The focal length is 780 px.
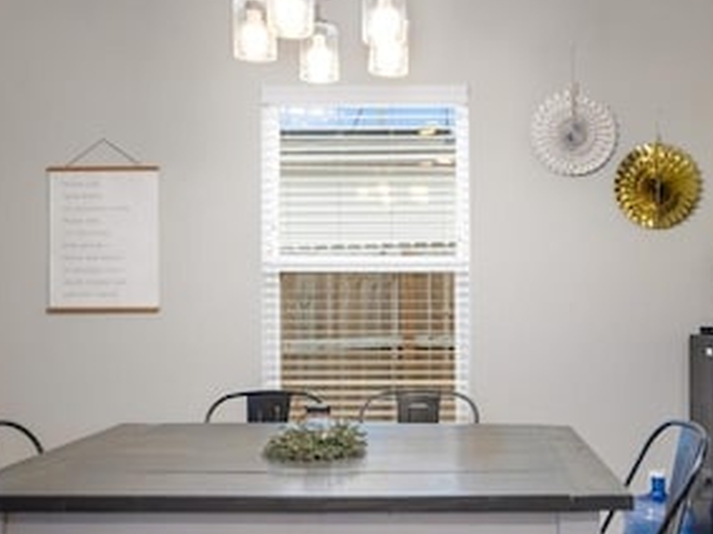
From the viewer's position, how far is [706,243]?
3355mm

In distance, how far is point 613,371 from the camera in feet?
11.1

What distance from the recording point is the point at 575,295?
11.2 feet

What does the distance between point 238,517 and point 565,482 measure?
0.72m

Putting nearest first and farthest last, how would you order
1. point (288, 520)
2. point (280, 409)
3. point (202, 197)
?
point (288, 520) < point (280, 409) < point (202, 197)

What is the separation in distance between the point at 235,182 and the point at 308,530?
7.20ft

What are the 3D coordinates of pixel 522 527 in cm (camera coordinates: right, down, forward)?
(36, 56, 164)

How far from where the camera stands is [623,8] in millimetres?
3450

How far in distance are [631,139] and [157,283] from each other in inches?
87.6

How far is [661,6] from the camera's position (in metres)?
3.43

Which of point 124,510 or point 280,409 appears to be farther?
point 280,409

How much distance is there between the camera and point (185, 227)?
3603mm

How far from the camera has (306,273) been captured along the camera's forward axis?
360cm

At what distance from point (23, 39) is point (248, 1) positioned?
1.95 meters

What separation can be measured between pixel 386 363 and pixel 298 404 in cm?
45

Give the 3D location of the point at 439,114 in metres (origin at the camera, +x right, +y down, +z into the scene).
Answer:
(0.39, -0.69, 3.55)

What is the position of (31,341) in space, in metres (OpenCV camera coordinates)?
(-1.44, 0.34, 3.64)

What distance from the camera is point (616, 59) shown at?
345 cm

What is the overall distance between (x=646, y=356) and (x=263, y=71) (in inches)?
84.4

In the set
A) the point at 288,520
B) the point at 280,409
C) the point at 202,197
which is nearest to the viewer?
the point at 288,520

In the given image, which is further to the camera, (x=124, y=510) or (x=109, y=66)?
(x=109, y=66)

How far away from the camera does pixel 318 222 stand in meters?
3.61
